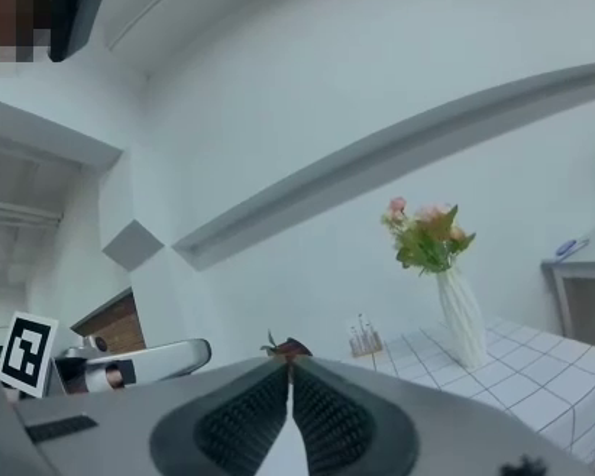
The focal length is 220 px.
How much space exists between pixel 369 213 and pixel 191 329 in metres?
0.971

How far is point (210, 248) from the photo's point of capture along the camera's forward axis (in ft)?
3.711

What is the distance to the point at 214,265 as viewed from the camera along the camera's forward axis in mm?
1110

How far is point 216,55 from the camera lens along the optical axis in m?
1.144

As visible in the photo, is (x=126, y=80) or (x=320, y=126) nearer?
(x=320, y=126)

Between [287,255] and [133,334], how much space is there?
1.390 meters

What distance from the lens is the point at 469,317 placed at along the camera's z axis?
340 millimetres

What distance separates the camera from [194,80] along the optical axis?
3.844 ft

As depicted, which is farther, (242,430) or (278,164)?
(278,164)

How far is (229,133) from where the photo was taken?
3.253 feet

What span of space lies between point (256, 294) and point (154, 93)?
170.4 centimetres

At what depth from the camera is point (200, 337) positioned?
3.131 ft

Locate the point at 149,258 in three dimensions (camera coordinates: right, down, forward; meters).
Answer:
(-0.805, 0.107, 1.053)

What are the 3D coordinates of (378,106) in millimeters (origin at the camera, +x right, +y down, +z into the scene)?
(319, -520, 764)

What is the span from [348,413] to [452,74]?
3.748 ft

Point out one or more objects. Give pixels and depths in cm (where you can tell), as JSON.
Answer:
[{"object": "checked bench", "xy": [559, 376]}, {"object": "vase", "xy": [461, 319], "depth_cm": 34.6}]

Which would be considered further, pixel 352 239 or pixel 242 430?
pixel 352 239

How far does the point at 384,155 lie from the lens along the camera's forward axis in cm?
88.5
